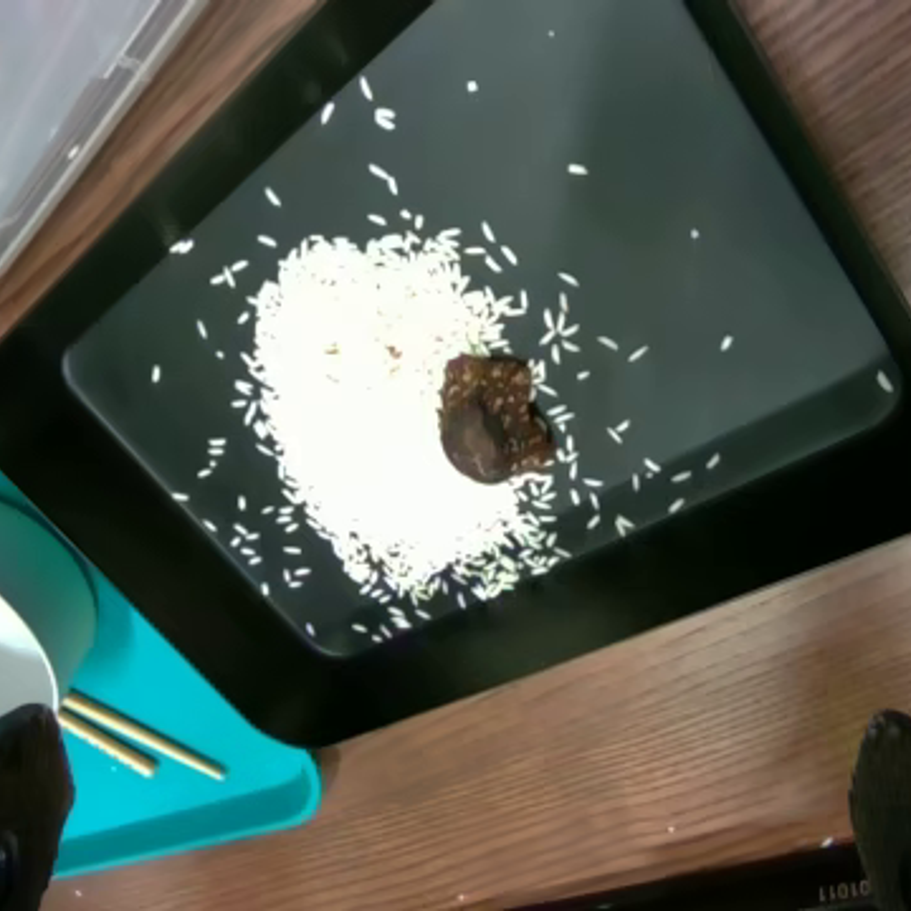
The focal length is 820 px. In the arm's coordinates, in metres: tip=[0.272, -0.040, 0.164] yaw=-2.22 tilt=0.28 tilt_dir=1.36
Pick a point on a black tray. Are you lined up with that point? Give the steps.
Black tray: pixel (849, 454)
Spot straight below the gripper: (610, 273)
Gap right in the image ≈ 0.075 m
Gap up in the image ≈ -0.047 m
Image right, in the arm's axes = (cos(yaw), sin(yaw)) = (cos(-2.22), sin(-2.22)) = (-0.605, -0.797)
Image up, in the arm's axes = (-sin(yaw), cos(yaw)) = (0.797, -0.605)
Move = gap right × image right + gap up × image up = 0.075 × (-0.605, -0.797) + (-0.047) × (0.797, -0.605) = (-0.083, -0.031) m
Target = tip + move = (0.272, -0.040) + (-0.083, -0.031) = (0.189, -0.071) m
Distance to move = √((-0.083)² + (-0.031)²) = 0.089 m
Lined up (within 0.02 m)? 0.089 ≥ 0.02, so no
